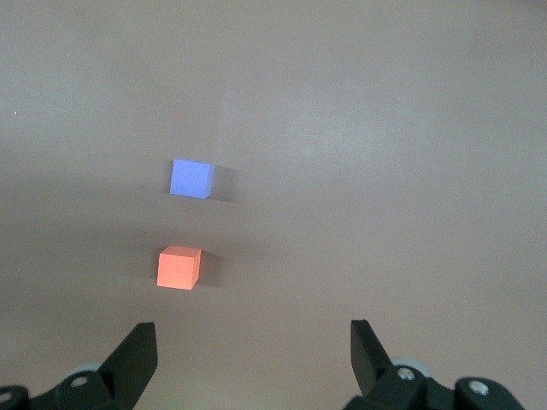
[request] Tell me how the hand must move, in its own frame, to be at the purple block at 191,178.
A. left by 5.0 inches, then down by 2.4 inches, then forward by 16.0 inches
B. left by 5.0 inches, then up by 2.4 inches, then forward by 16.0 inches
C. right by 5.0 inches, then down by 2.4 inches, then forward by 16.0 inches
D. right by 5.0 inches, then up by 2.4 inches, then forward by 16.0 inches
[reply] B.
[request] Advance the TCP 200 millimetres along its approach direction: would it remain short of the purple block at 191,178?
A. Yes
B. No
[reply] A.
